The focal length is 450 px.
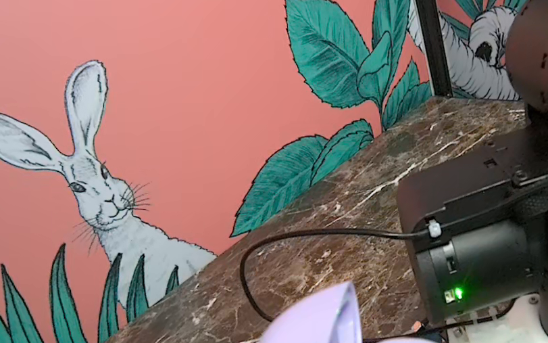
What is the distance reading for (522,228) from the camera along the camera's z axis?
0.633 ft

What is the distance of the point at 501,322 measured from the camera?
255mm

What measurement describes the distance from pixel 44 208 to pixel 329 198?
0.363m

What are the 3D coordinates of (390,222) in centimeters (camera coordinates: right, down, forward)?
(15.9, 6.4, 60.6)

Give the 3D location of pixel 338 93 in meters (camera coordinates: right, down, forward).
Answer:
(0.124, -0.135, 0.872)

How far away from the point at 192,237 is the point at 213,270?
2.90 inches

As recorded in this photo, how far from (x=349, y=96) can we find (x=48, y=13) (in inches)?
18.00

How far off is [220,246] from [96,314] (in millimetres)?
186

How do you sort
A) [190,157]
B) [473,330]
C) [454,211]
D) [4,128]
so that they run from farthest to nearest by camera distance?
[190,157]
[4,128]
[473,330]
[454,211]

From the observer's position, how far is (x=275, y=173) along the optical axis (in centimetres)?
81.6

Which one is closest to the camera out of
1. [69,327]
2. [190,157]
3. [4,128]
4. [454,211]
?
[454,211]

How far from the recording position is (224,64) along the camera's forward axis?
0.760m

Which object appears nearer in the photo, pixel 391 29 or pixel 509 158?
pixel 509 158

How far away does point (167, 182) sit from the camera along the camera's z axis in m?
0.726

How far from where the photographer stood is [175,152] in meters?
0.730

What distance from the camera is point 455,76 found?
0.965m

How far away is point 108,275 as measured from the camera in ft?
2.279

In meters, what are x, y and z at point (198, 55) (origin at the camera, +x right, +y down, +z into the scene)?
(-0.094, -0.150, 0.740)

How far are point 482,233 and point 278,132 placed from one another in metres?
0.631

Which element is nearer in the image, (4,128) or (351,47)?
(4,128)

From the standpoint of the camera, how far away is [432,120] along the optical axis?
837mm

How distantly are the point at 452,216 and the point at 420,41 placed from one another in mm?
866

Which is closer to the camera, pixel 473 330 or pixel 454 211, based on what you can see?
pixel 454 211
